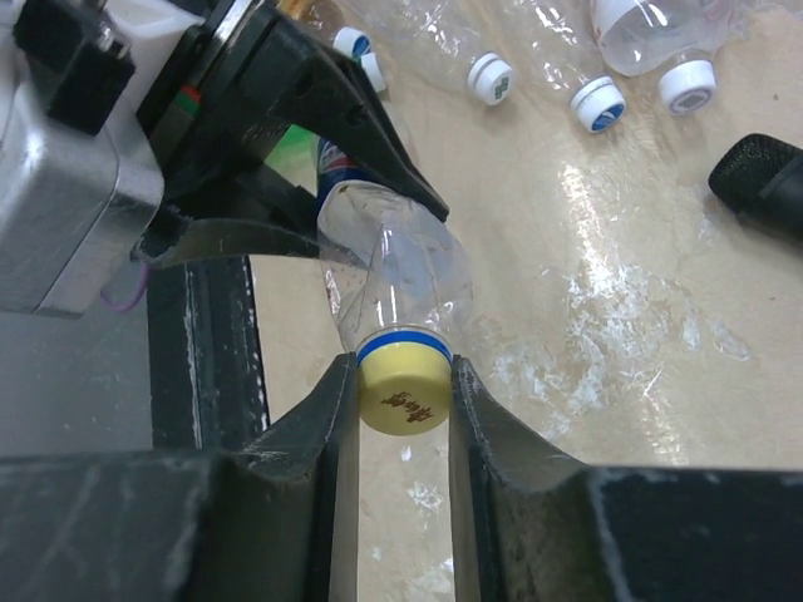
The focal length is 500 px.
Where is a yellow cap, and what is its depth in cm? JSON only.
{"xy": [405, 375], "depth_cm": 13.2}
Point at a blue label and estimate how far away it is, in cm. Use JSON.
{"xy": [609, 118], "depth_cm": 34.0}
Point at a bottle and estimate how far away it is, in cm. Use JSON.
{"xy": [675, 36], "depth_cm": 31.7}
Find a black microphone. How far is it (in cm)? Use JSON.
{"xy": [757, 178], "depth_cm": 27.7}
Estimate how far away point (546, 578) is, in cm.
5.3
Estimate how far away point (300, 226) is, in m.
0.195
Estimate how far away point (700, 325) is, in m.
0.307
